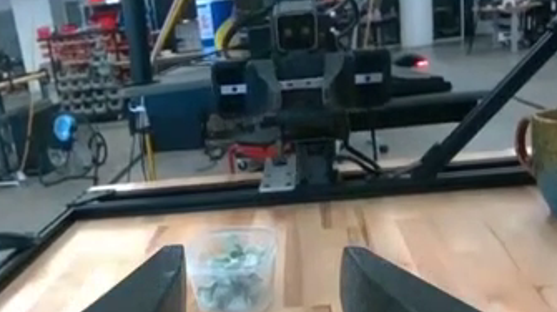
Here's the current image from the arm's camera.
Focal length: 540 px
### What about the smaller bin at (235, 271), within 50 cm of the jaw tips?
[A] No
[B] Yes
B

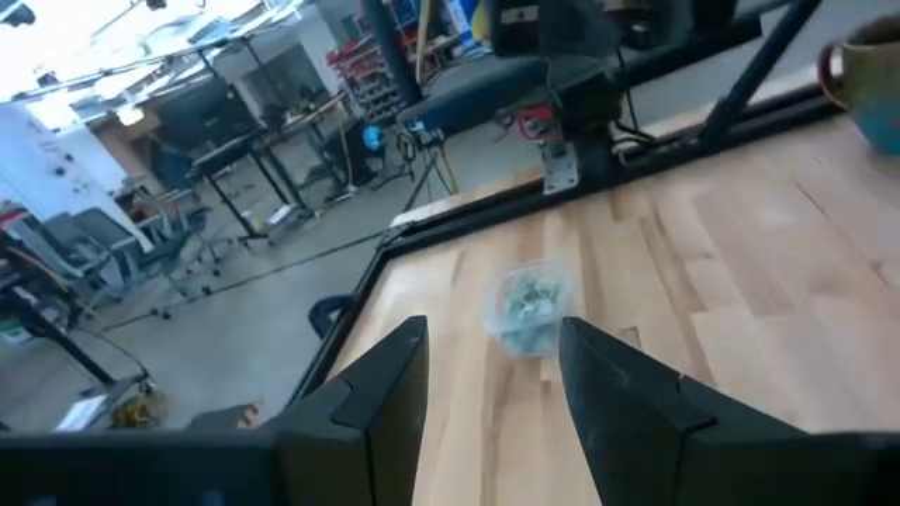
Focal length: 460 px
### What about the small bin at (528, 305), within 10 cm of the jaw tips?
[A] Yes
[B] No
B

